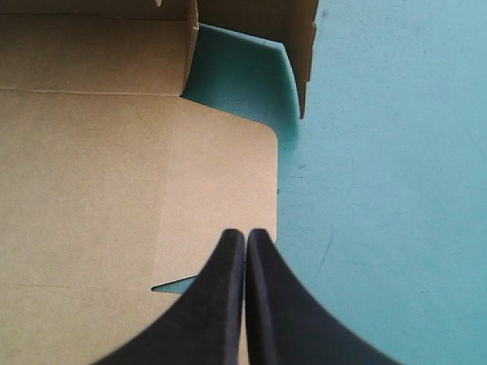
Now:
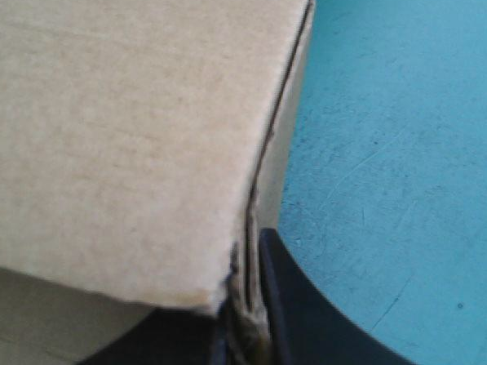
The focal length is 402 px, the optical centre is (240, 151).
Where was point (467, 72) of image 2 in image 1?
out of view
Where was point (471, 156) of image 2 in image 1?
out of view
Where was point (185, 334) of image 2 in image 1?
on the gripper
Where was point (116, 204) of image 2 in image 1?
out of view
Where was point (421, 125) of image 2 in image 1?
out of view
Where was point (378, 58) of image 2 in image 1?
out of view
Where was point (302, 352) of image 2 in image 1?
on the gripper
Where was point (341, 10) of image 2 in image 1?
out of view
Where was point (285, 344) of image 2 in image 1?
on the gripper
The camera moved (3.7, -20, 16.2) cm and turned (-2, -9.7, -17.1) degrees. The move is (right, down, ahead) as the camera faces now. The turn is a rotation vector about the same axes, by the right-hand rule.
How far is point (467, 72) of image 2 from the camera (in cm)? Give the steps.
In image 1: out of view, so can't triangulate
Depth: about 31.1 cm
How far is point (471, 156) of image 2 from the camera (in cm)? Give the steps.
In image 1: out of view, so can't triangulate
Depth: about 28.3 cm
